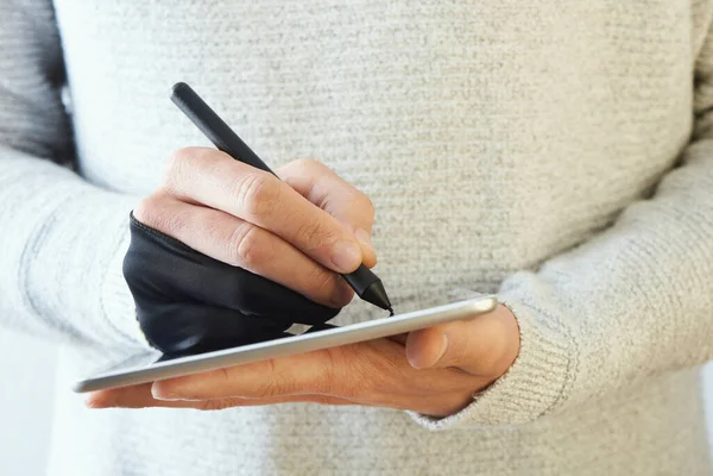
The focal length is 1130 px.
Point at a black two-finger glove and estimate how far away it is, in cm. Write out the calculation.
Position in the image: (207, 299)
Endpoints: (124, 273), (328, 325)
Apparent size = √((328 - 124)² + (325 - 273)²) = 211 px
Actual size ≈ 10.6 cm
Distance from the camera = focal length × actual size / apparent size = 1130 × 10.6 / 211 = 56.8 cm
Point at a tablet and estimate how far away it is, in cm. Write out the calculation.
Position in the image: (279, 345)
Endpoints: (73, 388), (497, 302)
Apparent size = √((497 - 73)² + (388 - 302)²) = 433 px
Actual size ≈ 18.9 cm
Distance from the camera = focal length × actual size / apparent size = 1130 × 18.9 / 433 = 49.3 cm
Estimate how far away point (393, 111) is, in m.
0.71
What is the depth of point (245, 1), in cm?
71.4
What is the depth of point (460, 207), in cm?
72.4
